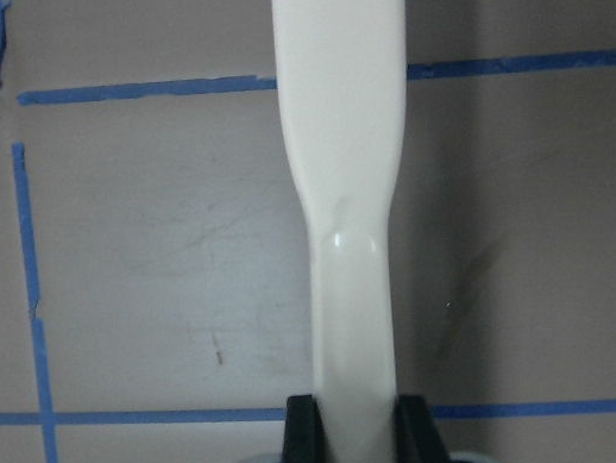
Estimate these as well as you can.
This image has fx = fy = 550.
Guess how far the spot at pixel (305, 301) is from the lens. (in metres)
Maybe 0.40 metres.

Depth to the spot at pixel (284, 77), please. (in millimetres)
About 159 millimetres from the camera.

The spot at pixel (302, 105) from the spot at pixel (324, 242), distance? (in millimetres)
Close to 40 millimetres.

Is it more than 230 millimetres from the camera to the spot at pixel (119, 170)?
Yes

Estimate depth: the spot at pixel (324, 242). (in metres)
0.15 metres or so.

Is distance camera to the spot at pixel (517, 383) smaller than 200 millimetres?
No

